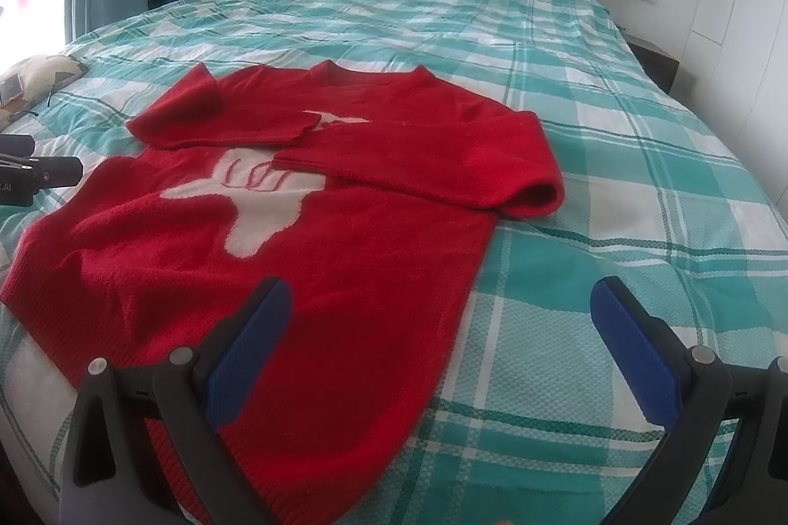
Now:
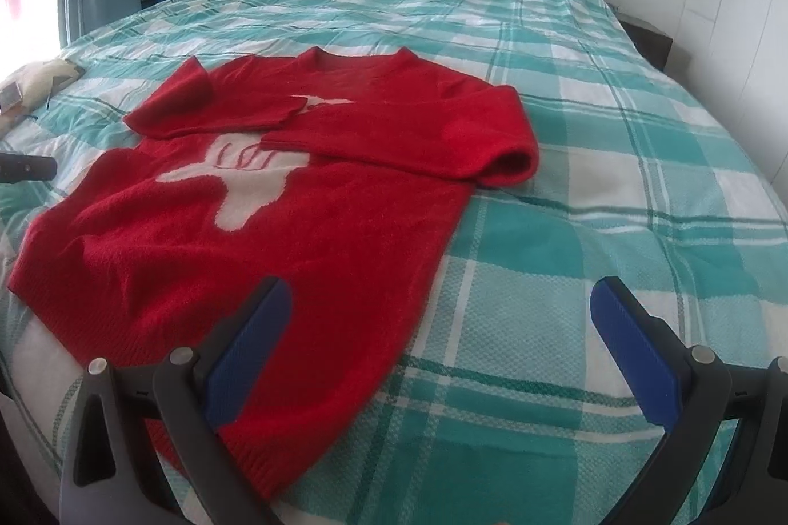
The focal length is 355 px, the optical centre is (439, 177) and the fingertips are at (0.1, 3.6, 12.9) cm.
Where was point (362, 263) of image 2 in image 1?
[387, 298]
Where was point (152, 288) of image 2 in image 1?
[158, 316]
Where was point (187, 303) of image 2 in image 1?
[198, 334]
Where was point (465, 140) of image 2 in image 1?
[488, 167]
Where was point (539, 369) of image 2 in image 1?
[569, 409]
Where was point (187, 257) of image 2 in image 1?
[196, 284]
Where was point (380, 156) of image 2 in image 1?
[400, 181]
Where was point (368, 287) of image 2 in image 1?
[396, 324]
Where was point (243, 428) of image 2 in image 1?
[270, 472]
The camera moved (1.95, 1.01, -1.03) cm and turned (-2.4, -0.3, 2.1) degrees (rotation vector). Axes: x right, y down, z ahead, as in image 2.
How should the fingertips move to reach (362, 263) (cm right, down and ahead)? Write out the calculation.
Match in image 1: (387, 298)
Lens distortion: small
Corrected for the turn = (387, 298) rotated by (2.4, 0.3, -2.1) degrees = (394, 283)
Disparity in x = 394 - 362 = 32 px
Pixels from centre = 394 - 439 = -45 px
Depth = (focal length · move right - pixels from centre · move ahead) / disparity = (355 · 1.95 - (-45) · (-1.03)) / 32 = (692.25 - 46.35) / 32 = 645.9 / 32 = 20.2 cm
Right of the camera ≈ -4.6 cm
Down from the camera ≈ 5.1 cm
Offset = (right, down, depth) - fingertips = (-4.6, 5.1, 20.2) - (0.1, 3.6, 12.9) = (-4.7, 1.5, 7.3) cm
Is that point where the fingertips would close? no
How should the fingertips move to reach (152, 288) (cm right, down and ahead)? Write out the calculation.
Match in image 1: (158, 316)
Lens distortion: too large to triangulate
Depth ≈ 15.0 cm
Right of the camera ≈ -17.1 cm
Down from the camera ≈ 6.6 cm
Offset = (right, down, depth) - fingertips = (-17.1, 6.6, 15.0) - (0.1, 3.6, 12.9) = (-17.2, 3.0, 2.1) cm
Is that point where the fingertips would close? no
